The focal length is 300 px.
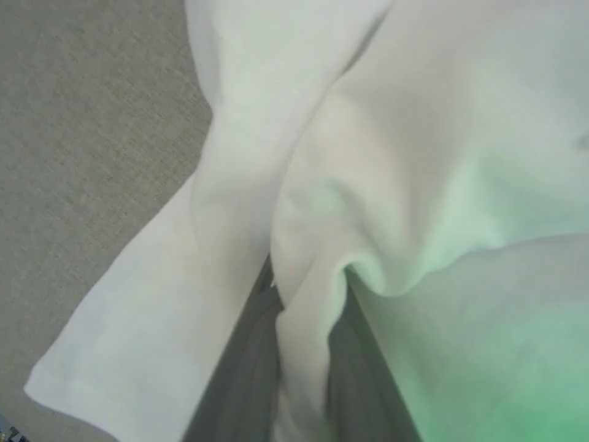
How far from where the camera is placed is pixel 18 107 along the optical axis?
115 millimetres

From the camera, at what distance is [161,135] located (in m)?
0.110

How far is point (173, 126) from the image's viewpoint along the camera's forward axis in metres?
0.109

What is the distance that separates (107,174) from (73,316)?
0.208ft

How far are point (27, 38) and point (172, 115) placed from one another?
0.068 m

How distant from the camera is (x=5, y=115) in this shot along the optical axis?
116 mm

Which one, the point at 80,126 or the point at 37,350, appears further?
the point at 37,350

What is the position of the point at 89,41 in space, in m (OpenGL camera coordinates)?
(-0.076, 0.067, -0.108)

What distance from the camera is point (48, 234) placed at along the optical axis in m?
0.121

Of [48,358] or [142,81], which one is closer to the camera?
[142,81]

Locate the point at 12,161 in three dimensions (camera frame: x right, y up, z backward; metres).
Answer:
(-0.116, 0.025, -0.119)

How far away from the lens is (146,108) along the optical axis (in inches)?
4.29

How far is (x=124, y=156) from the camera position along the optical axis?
112 mm

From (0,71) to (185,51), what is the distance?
0.262 feet

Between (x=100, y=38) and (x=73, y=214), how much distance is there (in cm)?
6.8

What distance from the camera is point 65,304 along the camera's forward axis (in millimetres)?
125

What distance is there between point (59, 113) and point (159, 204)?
0.175 feet

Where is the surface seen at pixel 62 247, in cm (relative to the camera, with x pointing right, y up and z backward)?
(-9.5, -1.1, -12.1)

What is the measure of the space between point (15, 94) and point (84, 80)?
0.108 ft

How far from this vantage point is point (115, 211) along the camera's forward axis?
0.116 metres
